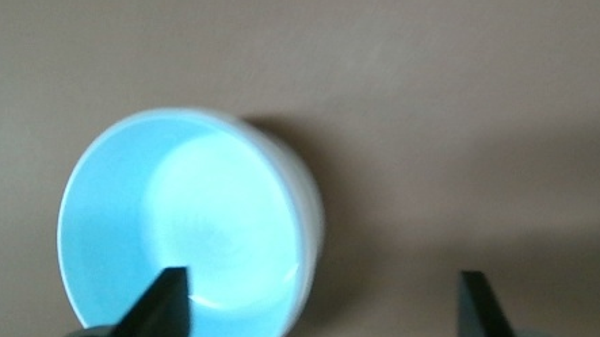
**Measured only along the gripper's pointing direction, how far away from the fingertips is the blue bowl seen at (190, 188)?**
10.7 centimeters.

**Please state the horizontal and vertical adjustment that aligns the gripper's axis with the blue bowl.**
Left: 7.7 centimeters, up: 0.0 centimeters.

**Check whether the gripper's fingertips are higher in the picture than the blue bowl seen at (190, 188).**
No.

